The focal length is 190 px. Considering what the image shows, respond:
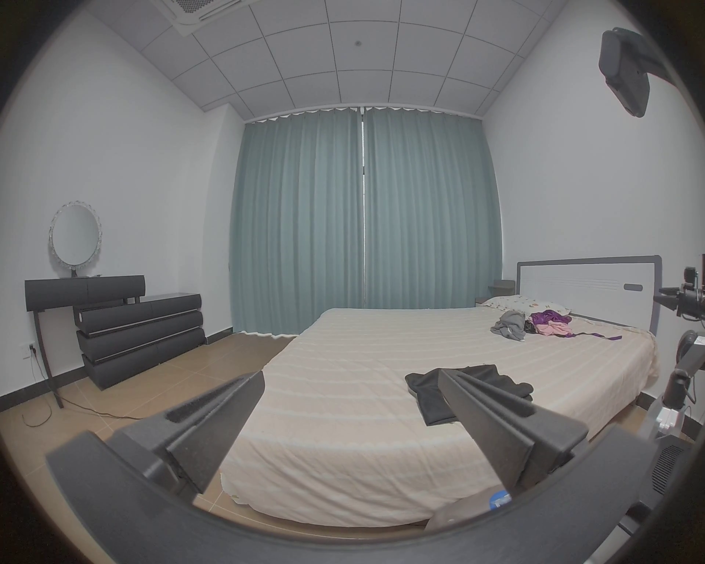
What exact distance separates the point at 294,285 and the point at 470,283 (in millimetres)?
1988

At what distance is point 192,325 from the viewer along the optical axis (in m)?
1.531

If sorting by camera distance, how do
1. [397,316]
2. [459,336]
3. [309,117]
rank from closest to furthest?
[459,336]
[397,316]
[309,117]

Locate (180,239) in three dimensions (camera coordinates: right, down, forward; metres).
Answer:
(-1.899, -0.474, 1.647)

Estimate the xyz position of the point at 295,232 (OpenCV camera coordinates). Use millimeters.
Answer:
(-620, -546, 2029)

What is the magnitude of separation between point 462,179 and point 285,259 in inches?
88.61

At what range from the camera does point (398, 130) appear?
6.232 ft

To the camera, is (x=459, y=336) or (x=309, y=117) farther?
(x=309, y=117)

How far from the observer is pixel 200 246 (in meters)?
1.643

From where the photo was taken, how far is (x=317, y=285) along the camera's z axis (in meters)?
2.045

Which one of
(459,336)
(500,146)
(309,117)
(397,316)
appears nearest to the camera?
(459,336)

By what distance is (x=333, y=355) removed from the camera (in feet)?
2.362

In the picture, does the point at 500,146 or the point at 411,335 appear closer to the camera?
the point at 411,335

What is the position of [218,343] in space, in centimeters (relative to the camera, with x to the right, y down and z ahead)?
(-141.1, 65.3, 171.6)

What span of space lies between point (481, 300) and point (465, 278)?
1.086 ft

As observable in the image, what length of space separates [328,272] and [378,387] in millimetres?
1624

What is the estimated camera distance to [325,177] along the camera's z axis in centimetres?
198.0

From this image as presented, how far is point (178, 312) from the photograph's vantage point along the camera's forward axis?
1.373 meters

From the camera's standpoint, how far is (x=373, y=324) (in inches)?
47.04

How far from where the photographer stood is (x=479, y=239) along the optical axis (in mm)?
1914

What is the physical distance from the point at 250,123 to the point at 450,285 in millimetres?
3404

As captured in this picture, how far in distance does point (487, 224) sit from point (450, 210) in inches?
19.46
